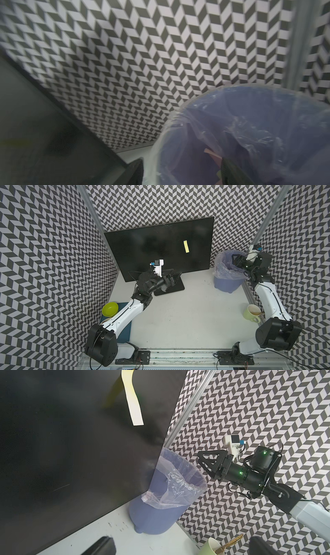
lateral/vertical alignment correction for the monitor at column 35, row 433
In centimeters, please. 12.2 left, 4.9 up
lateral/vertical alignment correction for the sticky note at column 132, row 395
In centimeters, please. 5.3 left, 7.1 up
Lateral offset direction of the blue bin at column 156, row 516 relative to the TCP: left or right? left
